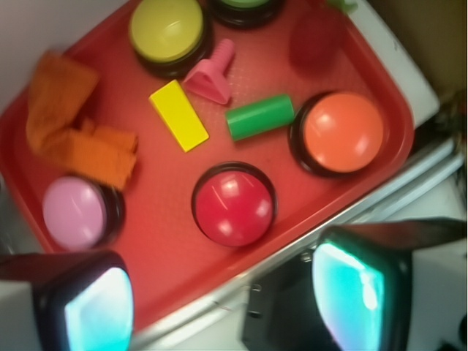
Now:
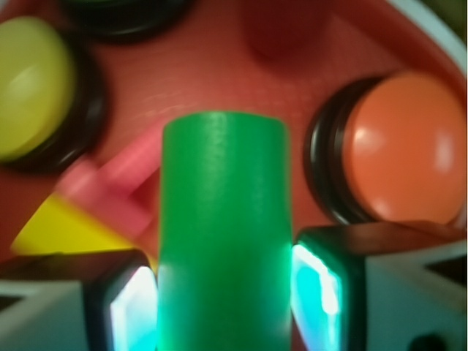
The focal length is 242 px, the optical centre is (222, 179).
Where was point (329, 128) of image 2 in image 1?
[307, 107]
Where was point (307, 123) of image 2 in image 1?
[301, 104]
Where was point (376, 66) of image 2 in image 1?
[354, 88]
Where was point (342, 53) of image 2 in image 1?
[338, 74]
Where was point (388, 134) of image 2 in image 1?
[330, 118]
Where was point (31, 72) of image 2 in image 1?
[181, 26]
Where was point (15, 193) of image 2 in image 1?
[141, 80]
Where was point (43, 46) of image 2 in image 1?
[191, 15]
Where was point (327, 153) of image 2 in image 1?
[301, 119]
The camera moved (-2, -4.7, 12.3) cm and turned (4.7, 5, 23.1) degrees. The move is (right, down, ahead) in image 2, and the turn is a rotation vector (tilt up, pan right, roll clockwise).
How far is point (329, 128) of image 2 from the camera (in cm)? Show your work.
Match in image 1: (307, 107)
Lens distortion: small
Without the rotation = (307, 107) rotated by (-4.7, -5, -23.1) degrees = (253, 107)
Shift in x = 253 - 329 = -76 px
Pixels from centre = 253 - 222 = 31 px
Depth = (focal length × move right - pixels from centre × move ahead) / shift = (242 × (-2) - 31 × 12.3) / (-76) = (-484 - 381.3) / (-76) = -865.3 / (-76) = 11.4 cm
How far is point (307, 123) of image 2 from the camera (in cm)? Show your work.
Match in image 1: (301, 104)
Lens distortion: small
Without the rotation = (301, 104) rotated by (-4.7, -5, -23.1) degrees = (247, 106)
Shift in x = 247 - 307 = -60 px
Pixels from centre = 247 - 222 = 25 px
Depth = (focal length × move right - pixels from centre × move ahead) / shift = (242 × (-2) - 25 × 12.3) / (-60) = (-484 - 307.5) / (-60) = -791.5 / (-60) = 13.2 cm
